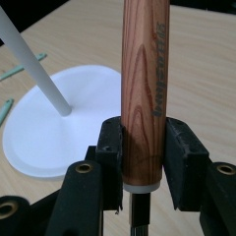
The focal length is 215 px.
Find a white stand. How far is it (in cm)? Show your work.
Position in the image: (56, 133)
Edge pixels: (16, 169), (105, 67)
Size in pixels = √((105 - 16)² + (169 - 67)²) = 135 px
True size ≈ 20.7 cm
Distance from the camera = focal length × true size / size in pixels = 215 × 20.7 / 135 = 33.0 cm
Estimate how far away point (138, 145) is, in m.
0.090
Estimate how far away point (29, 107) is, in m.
0.353
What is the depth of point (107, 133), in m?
0.086
